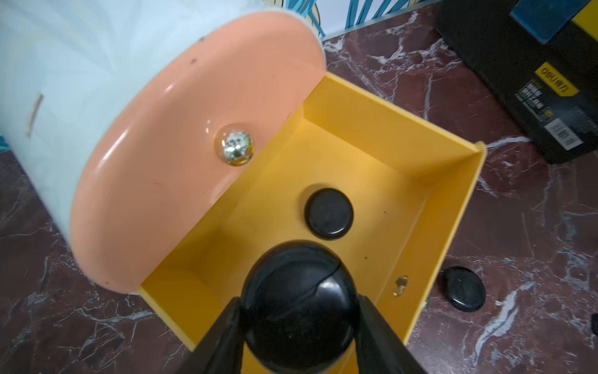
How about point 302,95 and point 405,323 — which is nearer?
point 405,323

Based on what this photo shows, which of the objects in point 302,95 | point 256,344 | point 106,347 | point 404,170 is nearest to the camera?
point 256,344

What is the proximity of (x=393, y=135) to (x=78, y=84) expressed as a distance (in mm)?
217

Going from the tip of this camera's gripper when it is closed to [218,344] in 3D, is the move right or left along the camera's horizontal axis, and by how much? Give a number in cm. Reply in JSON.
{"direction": "left", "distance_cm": 2.5}

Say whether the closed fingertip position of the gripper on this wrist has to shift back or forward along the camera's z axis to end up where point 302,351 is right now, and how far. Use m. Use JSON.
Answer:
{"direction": "back", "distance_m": 0.018}

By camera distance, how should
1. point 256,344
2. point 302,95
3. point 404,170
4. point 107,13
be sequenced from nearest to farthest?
point 256,344 → point 107,13 → point 302,95 → point 404,170

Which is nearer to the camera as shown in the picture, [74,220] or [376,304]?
[74,220]

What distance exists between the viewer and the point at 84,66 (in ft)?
0.318

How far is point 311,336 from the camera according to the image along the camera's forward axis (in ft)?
0.253

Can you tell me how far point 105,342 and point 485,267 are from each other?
0.526m

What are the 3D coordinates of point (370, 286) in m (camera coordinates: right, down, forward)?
(0.068, 0.089, 0.197)

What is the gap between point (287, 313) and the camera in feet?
0.253

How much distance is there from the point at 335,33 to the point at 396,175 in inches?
15.31

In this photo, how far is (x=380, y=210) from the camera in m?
0.220

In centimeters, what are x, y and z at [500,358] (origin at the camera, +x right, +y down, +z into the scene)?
(24.1, 19.2, 24.9)

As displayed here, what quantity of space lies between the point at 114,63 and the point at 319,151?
184 mm

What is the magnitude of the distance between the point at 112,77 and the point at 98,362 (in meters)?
0.372

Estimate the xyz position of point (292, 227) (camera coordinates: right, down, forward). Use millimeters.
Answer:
(-6, 40, 217)

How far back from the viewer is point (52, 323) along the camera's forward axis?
29.9 centimetres

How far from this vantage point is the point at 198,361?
2.36 inches

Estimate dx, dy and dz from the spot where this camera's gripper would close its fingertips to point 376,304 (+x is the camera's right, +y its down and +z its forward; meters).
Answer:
(0.071, 0.051, 0.096)

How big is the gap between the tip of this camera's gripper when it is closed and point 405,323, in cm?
8.0

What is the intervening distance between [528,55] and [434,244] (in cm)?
34.6

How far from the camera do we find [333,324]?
78mm

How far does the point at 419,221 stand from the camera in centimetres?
20.8

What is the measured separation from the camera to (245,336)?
0.265 ft

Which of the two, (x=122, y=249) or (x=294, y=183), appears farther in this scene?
(x=294, y=183)
